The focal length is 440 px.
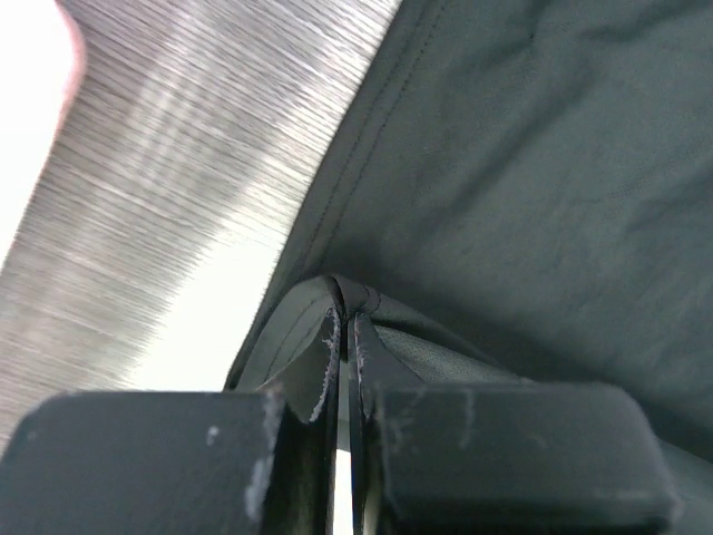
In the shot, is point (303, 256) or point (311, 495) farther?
point (303, 256)

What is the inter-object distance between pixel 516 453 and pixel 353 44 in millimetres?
156

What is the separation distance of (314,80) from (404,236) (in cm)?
7.2

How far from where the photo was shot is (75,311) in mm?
192

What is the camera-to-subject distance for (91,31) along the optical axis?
14.8 cm

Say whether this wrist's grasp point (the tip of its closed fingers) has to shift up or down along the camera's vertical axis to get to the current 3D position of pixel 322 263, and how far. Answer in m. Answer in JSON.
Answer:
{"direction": "up", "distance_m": 0.021}

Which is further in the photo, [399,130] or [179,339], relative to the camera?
[179,339]

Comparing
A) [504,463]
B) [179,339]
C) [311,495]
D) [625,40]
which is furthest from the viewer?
[179,339]

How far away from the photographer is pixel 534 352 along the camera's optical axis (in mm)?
227

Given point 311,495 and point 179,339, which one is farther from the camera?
point 179,339

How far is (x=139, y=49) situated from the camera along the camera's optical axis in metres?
0.151

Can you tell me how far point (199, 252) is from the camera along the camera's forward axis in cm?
18.4

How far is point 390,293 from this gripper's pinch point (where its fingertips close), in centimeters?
5.8

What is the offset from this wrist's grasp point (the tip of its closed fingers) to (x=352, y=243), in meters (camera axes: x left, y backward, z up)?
(-0.001, -0.039, 0.030)

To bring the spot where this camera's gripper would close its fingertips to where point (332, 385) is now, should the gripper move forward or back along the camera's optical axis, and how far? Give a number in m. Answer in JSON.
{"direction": "back", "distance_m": 0.060}

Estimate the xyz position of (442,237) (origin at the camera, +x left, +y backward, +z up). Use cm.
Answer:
(-3.7, -19.2, 1.4)

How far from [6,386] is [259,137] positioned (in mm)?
172

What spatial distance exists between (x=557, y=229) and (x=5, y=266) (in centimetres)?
23.8

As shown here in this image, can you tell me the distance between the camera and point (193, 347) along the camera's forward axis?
20.3 centimetres

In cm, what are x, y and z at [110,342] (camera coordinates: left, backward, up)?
(11.3, -19.9, -3.3)

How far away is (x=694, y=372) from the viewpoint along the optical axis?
23.5 cm

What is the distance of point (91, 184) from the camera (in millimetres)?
169

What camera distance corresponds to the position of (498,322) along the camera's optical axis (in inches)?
8.51

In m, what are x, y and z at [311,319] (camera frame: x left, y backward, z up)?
(0.020, -0.189, -0.021)

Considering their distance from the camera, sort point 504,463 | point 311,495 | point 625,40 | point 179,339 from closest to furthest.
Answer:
1. point 504,463
2. point 311,495
3. point 625,40
4. point 179,339

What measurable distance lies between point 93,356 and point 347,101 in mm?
162

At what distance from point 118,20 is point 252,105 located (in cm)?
5.1
